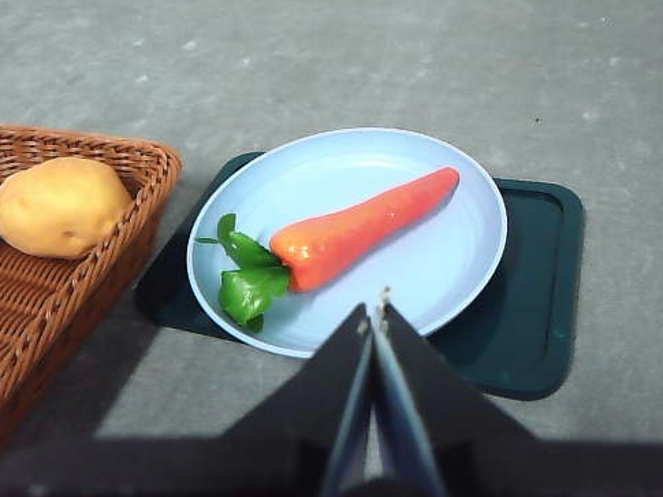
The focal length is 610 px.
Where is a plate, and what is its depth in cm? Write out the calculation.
Location: (436, 263)
Endpoints: (188, 268), (505, 209)
Size in the image = sqrt((505 - 188)^2 + (268 - 209)^2) = 322 px
Real size: about 19.3 cm
Depth = focal length * real size / size in the image = 610 * 19.3 / 322 = 36.6 cm
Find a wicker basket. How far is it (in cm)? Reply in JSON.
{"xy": [2, 338], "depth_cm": 37.3}
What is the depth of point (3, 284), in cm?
40.5
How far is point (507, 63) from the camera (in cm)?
55.7
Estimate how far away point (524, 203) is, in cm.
41.7
